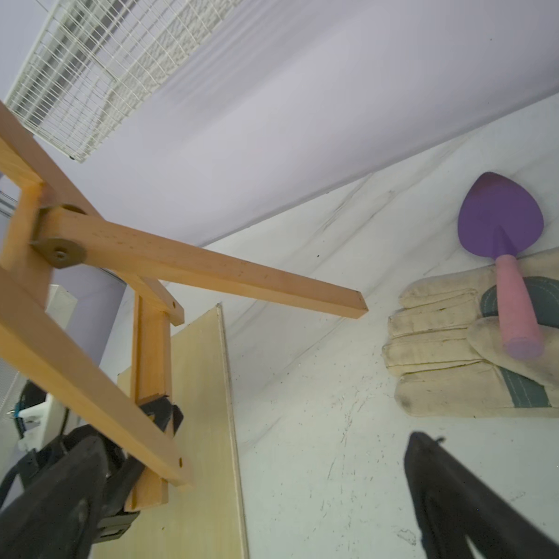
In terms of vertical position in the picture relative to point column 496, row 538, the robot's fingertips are further up.
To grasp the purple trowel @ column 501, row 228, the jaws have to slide right.
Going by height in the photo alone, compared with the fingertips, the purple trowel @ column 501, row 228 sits higher.
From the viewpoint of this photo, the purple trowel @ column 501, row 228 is 336 millimetres away.
